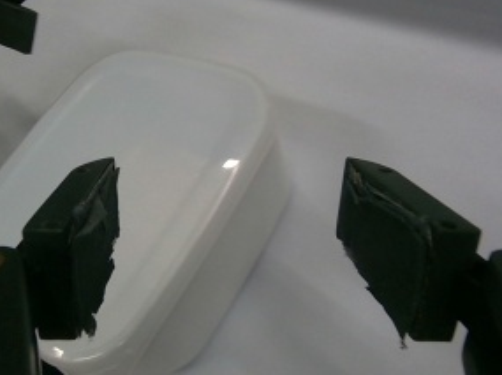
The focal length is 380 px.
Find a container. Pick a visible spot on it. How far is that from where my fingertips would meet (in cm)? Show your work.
Where the fingertips would meet: at (227, 185), depth: about 11.2 cm
Container: at (161, 183), depth: about 14.1 cm
Ahead = object depth - fingertip depth = 14.1 - 11.2 = 2.9 cm
Right of the fingertips: about -2.2 cm
Down from the fingertips: about 0.1 cm
Total distance = sqrt(ahead^2 + right^2 + down^2) = sqrt(2.9^2 + (-2.2)^2 + 0.1^2) = 3.6 cm
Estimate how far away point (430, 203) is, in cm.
6.9
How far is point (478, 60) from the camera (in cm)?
18.7
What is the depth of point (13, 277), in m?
0.065
